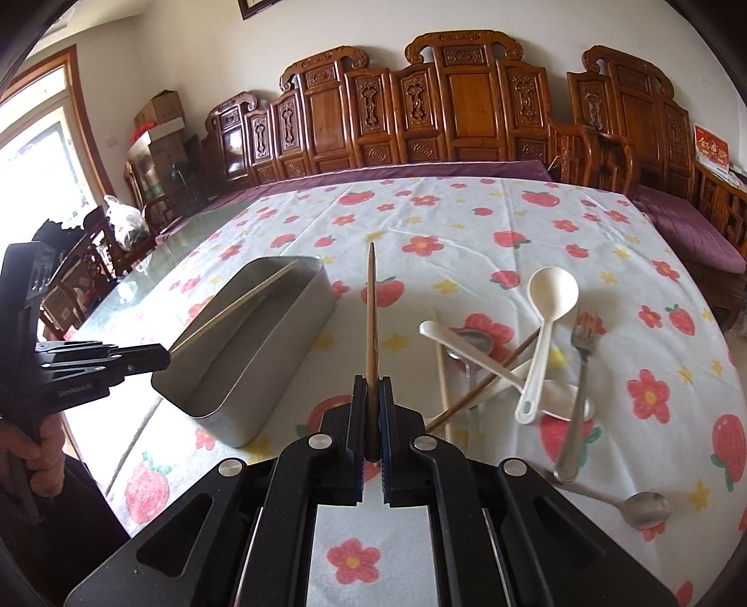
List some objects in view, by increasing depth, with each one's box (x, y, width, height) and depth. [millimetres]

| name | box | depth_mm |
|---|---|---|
| silver fork | [553, 309, 44, 174] | 142 |
| silver metal spoon | [446, 328, 48, 62] | 244 |
| white plastic spoon | [514, 267, 65, 157] | 256 |
| carved wooden sofa | [201, 30, 406, 162] | 920 |

